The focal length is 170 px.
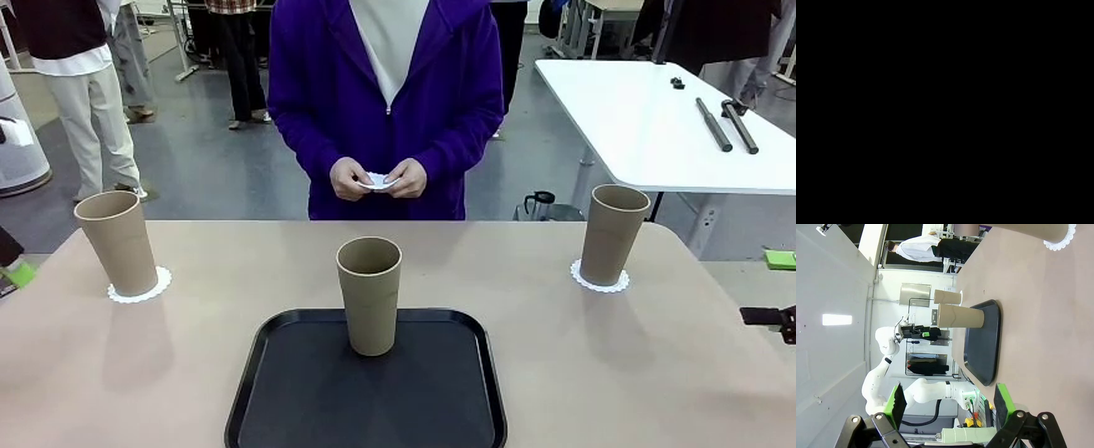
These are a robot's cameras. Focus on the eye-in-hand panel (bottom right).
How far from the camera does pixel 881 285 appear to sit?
13.541ft

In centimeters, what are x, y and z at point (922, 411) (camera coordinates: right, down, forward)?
(-69.7, 196.6, 439.2)

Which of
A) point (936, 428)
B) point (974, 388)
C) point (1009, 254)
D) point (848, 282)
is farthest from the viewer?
point (936, 428)

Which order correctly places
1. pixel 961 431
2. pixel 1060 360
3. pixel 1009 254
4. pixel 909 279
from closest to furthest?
pixel 1060 360
pixel 1009 254
pixel 961 431
pixel 909 279

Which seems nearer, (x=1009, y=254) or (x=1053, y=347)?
(x=1053, y=347)

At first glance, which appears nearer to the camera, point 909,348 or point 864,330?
point 864,330

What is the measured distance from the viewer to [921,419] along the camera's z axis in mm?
4527

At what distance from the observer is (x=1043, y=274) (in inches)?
10.38

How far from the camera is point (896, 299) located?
13.785 feet

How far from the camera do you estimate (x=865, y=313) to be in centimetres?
373.6

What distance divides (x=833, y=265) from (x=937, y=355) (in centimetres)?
318.1

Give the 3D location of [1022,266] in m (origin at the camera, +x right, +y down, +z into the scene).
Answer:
(0.171, -0.169, 0.335)

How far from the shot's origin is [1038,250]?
0.885 ft

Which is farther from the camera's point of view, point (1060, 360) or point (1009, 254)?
point (1009, 254)

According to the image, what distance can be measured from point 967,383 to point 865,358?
3.610 m

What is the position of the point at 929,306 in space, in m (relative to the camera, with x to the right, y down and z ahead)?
(-0.482, -0.873, 4.317)

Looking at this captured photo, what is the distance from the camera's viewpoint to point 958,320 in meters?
0.558

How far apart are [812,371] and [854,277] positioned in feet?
6.775

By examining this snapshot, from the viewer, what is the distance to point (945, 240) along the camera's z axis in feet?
6.899

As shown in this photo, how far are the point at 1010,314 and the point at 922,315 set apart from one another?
4.038 m

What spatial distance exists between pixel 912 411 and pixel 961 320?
4.436 m

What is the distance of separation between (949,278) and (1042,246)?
4365 mm

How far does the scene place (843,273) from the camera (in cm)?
252.2
